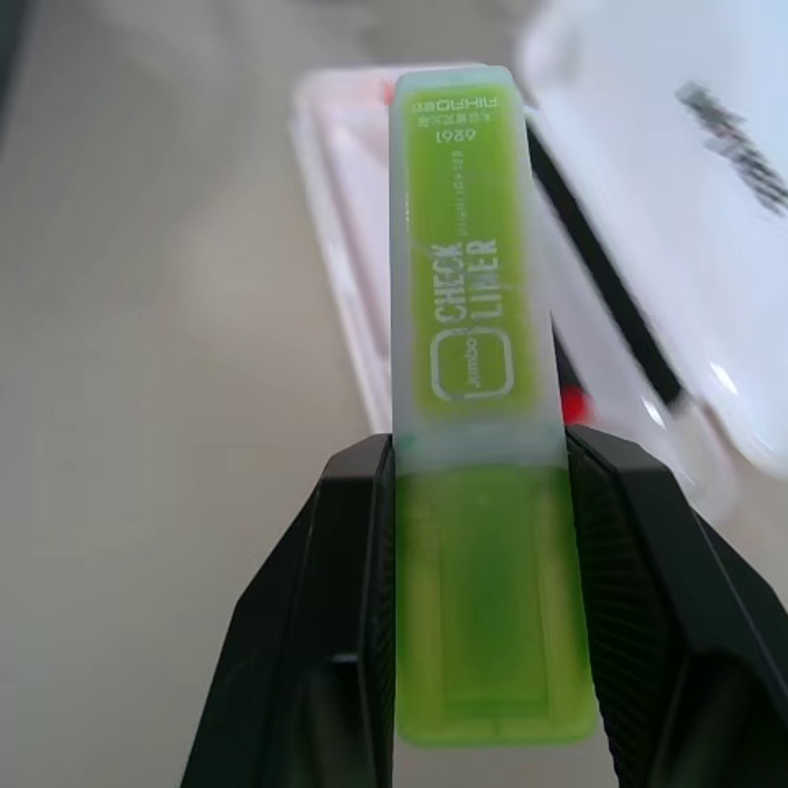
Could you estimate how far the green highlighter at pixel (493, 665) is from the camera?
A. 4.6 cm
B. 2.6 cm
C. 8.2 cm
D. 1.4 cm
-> C
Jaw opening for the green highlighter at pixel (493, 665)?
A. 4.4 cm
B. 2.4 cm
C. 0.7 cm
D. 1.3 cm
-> B
